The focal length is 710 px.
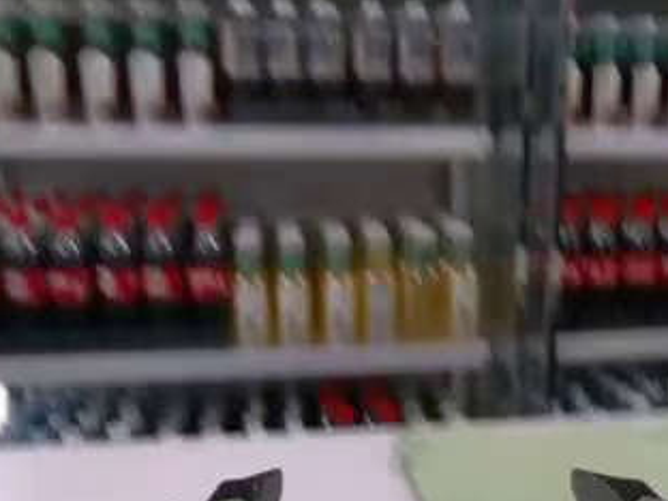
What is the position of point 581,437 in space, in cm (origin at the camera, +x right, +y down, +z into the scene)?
(17.9, 13.4, 48.7)

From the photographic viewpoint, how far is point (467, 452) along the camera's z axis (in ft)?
1.550

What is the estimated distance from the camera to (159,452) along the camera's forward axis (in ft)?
1.588

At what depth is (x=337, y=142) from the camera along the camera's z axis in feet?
2.901

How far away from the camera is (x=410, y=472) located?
0.452 m

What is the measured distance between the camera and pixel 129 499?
1.419ft

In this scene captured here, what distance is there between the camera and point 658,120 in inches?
37.53

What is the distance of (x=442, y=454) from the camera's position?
0.470 meters

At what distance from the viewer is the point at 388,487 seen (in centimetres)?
43.6

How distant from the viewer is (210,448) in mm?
488
